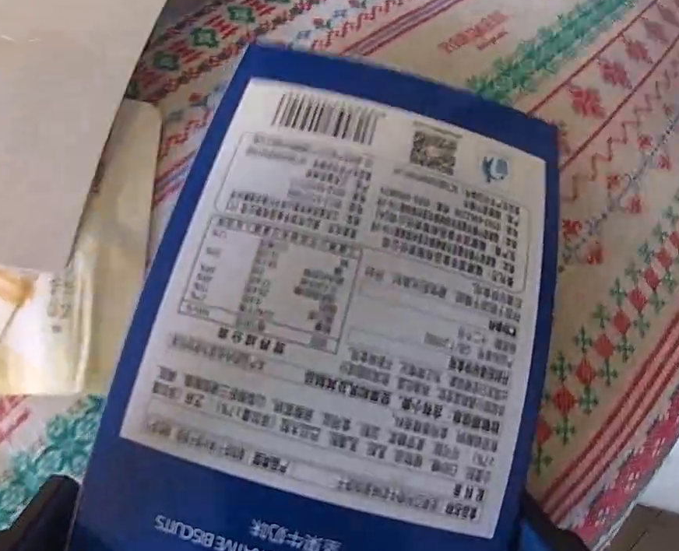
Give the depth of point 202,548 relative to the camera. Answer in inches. It's about 3.2 inches away.
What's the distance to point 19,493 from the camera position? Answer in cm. It's roughly 10.7 centimetres from the lens.
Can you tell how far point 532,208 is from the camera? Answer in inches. It's roughly 4.6 inches from the lens.
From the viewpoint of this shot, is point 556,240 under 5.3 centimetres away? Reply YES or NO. NO
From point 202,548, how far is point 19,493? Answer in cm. Just about 7.3 centimetres.
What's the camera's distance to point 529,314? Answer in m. It's about 0.106 metres away.
